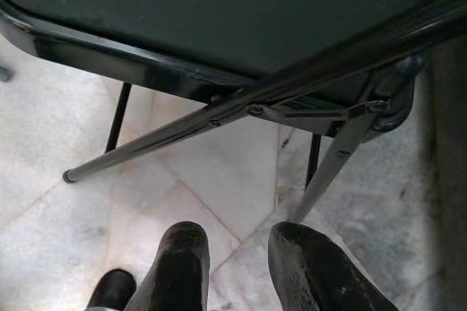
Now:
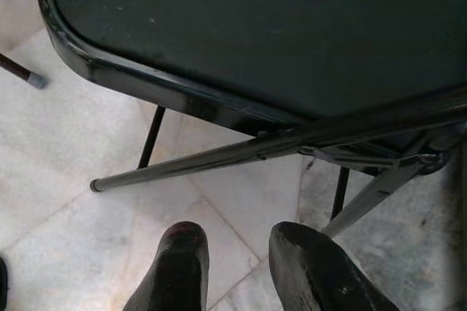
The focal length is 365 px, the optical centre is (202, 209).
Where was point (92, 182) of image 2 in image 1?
[65, 173]
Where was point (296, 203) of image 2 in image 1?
[274, 183]
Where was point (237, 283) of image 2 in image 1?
[218, 266]
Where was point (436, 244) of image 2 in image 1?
[416, 214]
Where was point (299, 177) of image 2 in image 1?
[276, 155]
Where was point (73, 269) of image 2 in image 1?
[51, 262]
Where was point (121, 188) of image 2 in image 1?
[95, 178]
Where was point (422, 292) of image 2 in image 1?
[405, 263]
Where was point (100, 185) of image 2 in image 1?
[73, 175]
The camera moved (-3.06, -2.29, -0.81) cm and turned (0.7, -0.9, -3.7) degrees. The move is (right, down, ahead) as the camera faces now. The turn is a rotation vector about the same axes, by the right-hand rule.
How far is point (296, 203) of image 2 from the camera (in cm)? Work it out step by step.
In image 1: (274, 183)
Lens distortion: small
With the camera's turn undone = (274, 183) rotated by (-0.7, 0.9, 3.7) degrees = (281, 192)
Parallax in x = 281 − 296 = -15 px
Pixels from centre = 281 − 202 = 79 px
Depth = (focal length × move right − pixels from centre × move ahead) / parallax = (365 × (-3.06) − 79 × (-0.81)) / (-15) = (-1116.9 − (-63.99)) / (-15) = -1052.91 / (-15) = 70.2 cm
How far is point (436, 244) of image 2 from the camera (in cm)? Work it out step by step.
In image 1: (416, 214)
Lens distortion: small
With the camera's turn undone = (416, 214) rotated by (-0.7, 0.9, 3.7) degrees = (423, 233)
Parallax in x = 423 − 436 = -13 px
Pixels from centre = 423 − 202 = 221 px
Depth = (focal length × move right − pixels from centre × move ahead) / parallax = (365 × (-3.06) − 221 × (-0.81)) / (-13) = (-1116.9 − (-179.01)) / (-13) = -937.89 / (-13) = 72.1 cm
